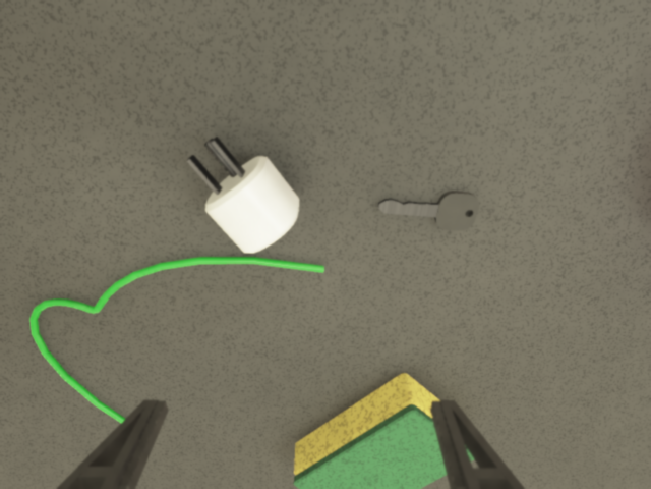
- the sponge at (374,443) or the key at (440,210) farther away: The sponge
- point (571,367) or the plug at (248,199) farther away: Point (571,367)
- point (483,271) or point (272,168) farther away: Point (483,271)
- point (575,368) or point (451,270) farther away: Point (575,368)
